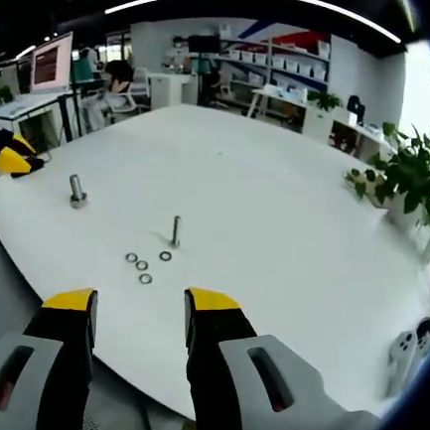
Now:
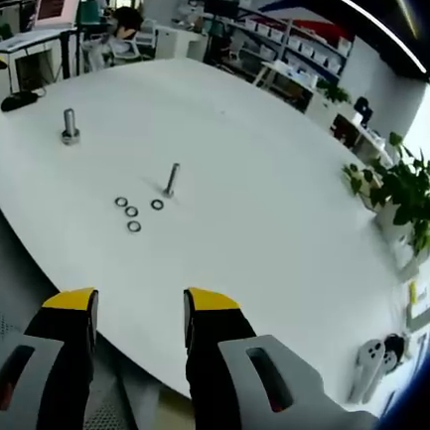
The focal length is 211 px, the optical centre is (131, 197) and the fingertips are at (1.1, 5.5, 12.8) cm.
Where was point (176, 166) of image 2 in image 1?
[178, 218]
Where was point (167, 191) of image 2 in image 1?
[173, 242]
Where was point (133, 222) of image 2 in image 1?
[145, 275]
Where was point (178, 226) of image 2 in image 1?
[187, 273]
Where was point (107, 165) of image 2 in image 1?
[115, 224]
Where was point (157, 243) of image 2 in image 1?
[168, 292]
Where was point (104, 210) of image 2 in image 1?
[116, 266]
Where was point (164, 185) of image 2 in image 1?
[169, 237]
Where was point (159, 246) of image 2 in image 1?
[170, 294]
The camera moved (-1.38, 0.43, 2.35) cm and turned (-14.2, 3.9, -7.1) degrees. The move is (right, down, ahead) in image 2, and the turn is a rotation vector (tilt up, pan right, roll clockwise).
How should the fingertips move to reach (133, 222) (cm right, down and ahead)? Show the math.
In image 1: (145, 275)
Lens distortion: small
Without the rotation = (145, 275) rotated by (14.2, -3.9, 7.1) degrees = (124, 220)
Shift in x = 124 - 133 = -9 px, too small to triangulate
Depth: about 28.3 cm
Right of the camera: about 0.3 cm
Down from the camera: about 3.5 cm
From the fingertips = (right, down, depth) - fingertips = (0.3, 3.5, 28.3) - (1.1, 5.5, 12.8) = (-0.8, -2.0, 15.5) cm
Between the fingers? no
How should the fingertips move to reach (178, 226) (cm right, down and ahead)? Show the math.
In image 1: (187, 273)
Lens distortion: too large to triangulate
Depth: about 28.3 cm
Right of the camera: about 6.4 cm
Down from the camera: about 4.1 cm
From the fingertips = (right, down, depth) - fingertips = (6.4, 4.1, 28.3) - (1.1, 5.5, 12.8) = (5.3, -1.4, 15.5) cm
Between the fingers? no
